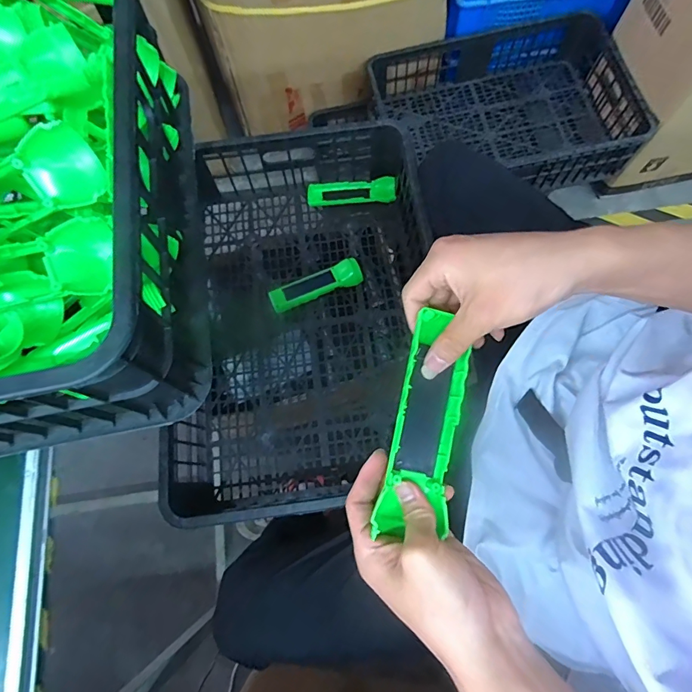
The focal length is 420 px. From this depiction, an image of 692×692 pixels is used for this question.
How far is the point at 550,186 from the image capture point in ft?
3.622

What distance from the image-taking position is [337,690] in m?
0.792

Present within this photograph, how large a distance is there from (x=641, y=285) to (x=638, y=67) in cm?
109.6

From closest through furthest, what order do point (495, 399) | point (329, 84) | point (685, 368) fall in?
point (685, 368), point (495, 399), point (329, 84)

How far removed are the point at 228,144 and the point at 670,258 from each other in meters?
0.669

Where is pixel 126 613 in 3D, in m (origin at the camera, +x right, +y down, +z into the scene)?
(-0.532, 0.649, 1.015)

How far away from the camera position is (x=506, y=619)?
250 mm

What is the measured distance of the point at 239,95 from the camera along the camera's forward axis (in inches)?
47.05

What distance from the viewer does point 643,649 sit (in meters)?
0.203

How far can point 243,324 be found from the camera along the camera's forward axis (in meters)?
0.762

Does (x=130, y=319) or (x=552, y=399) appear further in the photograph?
(x=552, y=399)

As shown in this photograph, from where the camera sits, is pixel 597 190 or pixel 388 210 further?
pixel 597 190

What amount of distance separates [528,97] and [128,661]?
1.788m

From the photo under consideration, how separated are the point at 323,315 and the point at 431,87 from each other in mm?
898

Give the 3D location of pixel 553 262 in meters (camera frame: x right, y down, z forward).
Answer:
(0.124, -0.050, 0.251)

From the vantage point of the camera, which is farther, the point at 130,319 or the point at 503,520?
the point at 503,520

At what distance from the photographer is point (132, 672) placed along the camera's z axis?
3.162 feet

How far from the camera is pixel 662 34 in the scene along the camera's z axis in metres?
0.922

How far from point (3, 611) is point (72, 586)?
2.846 feet

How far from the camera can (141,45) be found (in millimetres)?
348

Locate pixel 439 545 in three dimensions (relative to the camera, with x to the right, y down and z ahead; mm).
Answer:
(57, 121, 254)

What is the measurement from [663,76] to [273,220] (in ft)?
3.046

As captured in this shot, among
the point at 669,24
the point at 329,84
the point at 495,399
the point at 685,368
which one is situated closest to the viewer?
the point at 685,368
